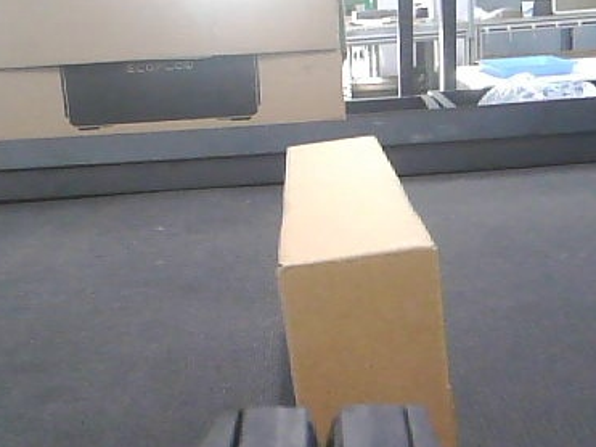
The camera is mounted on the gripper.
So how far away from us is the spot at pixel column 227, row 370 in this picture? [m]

Roughly 0.523 meters.

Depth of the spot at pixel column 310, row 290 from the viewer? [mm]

Depth: 265 millimeters.

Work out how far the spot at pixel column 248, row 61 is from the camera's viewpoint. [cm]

98.9 centimeters, roughly.

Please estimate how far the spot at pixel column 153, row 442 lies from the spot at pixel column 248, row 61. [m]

roughly 0.632 meters

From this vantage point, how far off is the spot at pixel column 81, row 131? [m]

1.013 meters.

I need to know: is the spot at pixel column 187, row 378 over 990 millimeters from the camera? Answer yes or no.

no

